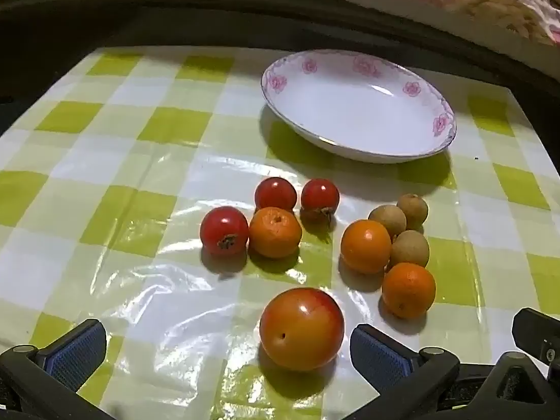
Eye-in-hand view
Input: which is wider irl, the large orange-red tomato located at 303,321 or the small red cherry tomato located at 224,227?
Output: large orange-red tomato
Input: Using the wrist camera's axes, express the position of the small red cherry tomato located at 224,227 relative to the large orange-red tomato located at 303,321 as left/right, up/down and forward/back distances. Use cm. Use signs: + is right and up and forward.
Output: (-3.8, +4.6, +5.0)
